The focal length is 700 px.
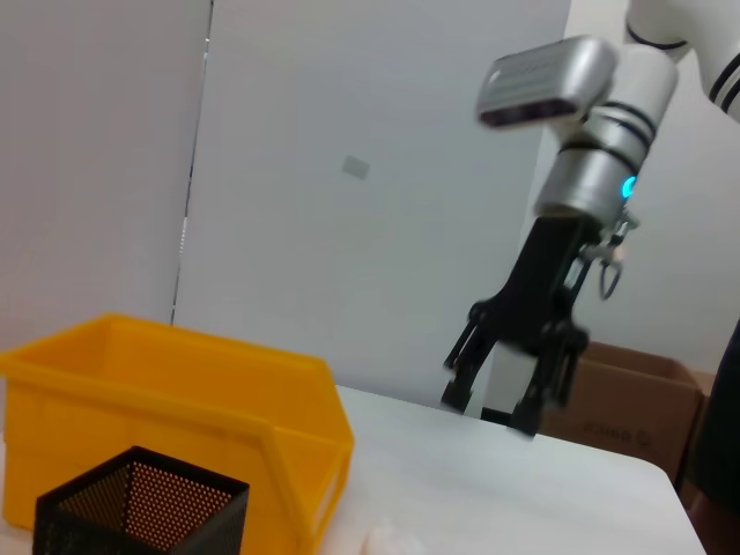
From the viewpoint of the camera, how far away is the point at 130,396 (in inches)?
16.62

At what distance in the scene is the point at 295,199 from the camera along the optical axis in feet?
2.817

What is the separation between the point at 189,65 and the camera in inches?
32.14

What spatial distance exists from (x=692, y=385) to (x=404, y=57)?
203.6cm

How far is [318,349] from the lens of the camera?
0.887 m

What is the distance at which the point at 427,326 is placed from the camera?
2.823 feet

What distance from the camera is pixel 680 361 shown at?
273.8 cm

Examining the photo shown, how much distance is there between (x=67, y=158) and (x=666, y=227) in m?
2.475

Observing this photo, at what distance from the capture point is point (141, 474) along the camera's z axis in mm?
379

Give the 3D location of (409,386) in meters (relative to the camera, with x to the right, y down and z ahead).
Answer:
(0.059, 0.132, 0.876)

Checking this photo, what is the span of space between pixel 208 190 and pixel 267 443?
0.521 metres

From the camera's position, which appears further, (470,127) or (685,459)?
(685,459)

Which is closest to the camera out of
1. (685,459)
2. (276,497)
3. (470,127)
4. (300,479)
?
(276,497)

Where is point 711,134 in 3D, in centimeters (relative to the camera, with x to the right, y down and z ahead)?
(126.9, -53.2, 258.6)

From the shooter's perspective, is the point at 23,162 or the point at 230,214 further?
the point at 230,214

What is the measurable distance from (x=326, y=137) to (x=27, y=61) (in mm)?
359

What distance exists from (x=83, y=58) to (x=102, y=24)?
4.1 cm

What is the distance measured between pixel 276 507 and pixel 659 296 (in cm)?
258.1

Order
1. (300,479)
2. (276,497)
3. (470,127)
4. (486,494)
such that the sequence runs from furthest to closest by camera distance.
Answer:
(470,127) → (486,494) → (300,479) → (276,497)

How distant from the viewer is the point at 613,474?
0.727 meters

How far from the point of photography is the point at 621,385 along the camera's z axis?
244.8 cm

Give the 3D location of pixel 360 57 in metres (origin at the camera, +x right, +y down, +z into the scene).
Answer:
(-0.002, -0.258, 0.816)

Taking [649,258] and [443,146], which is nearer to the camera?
[443,146]
